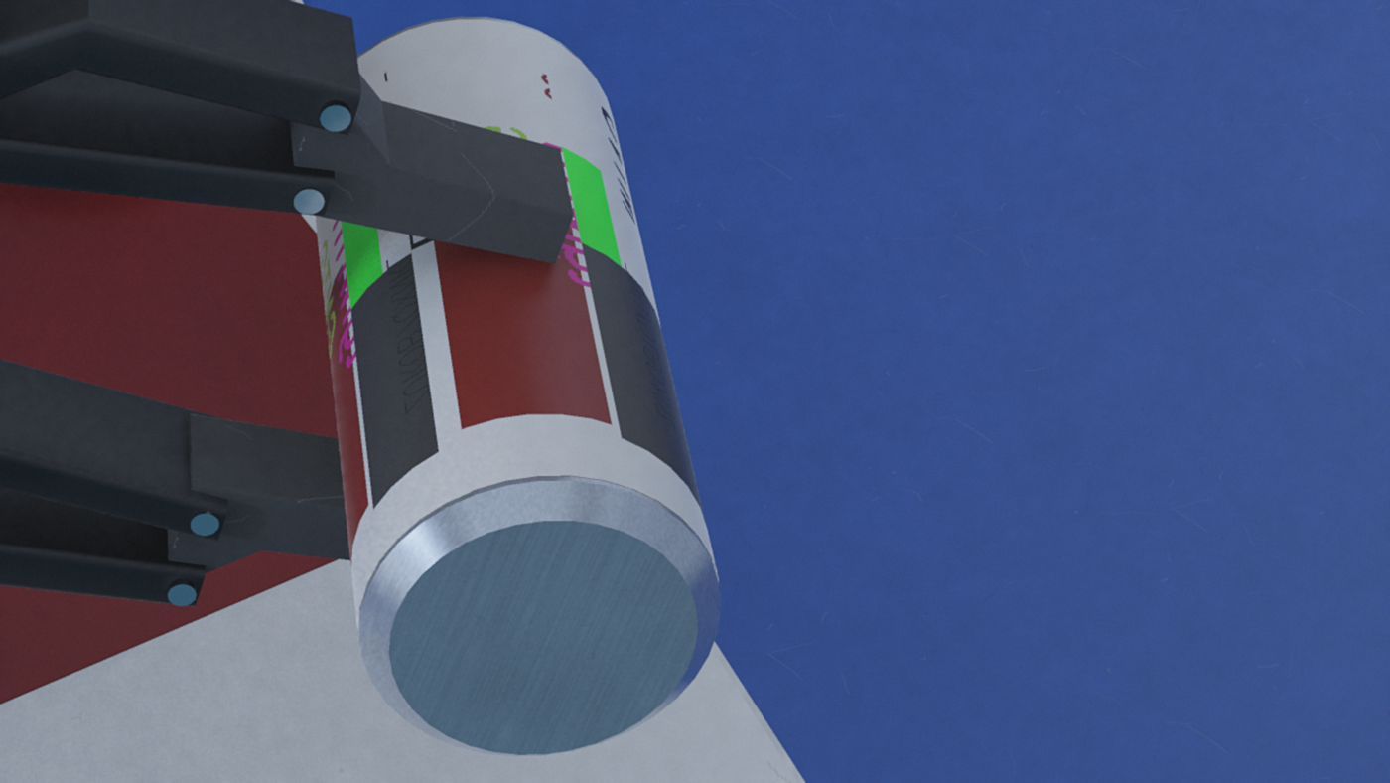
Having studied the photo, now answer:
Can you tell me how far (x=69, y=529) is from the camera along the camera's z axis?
0.563m

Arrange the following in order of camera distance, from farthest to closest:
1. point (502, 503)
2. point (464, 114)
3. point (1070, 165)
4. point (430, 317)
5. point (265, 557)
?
point (1070, 165), point (265, 557), point (464, 114), point (430, 317), point (502, 503)

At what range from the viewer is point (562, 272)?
0.538 m

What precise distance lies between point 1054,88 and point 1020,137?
0.045m

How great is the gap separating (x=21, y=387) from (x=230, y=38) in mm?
79

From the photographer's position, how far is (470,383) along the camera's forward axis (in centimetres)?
51.5

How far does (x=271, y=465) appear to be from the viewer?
565 mm

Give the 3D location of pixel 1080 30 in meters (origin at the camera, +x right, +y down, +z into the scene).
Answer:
(0.210, -0.196, 1.908)

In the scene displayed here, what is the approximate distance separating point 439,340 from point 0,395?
77 millimetres

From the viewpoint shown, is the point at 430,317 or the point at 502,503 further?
the point at 430,317

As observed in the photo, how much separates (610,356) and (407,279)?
0.037m

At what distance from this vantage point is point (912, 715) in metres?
1.559

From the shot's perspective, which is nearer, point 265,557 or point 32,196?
point 265,557

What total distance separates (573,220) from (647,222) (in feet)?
4.074

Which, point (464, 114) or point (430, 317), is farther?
point (464, 114)

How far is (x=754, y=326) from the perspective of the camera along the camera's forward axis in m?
1.738

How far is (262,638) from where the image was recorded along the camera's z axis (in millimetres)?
652

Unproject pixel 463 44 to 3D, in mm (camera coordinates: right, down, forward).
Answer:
(-39, -58, 587)

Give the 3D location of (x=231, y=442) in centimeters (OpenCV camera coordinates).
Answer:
(-7.5, 0.8, 56.6)

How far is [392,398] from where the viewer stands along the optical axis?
0.522 meters

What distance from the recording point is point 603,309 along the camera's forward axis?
53.6 centimetres

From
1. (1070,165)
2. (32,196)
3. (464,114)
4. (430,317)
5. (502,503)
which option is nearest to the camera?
(502,503)

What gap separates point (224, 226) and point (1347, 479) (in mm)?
1021
